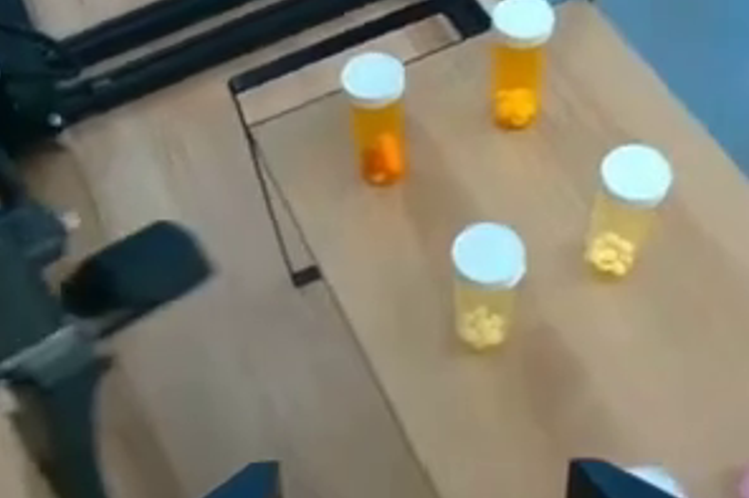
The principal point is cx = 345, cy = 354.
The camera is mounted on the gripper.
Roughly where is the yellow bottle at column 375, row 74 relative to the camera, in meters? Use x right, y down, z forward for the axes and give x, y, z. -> (0.007, -0.118, 0.347)
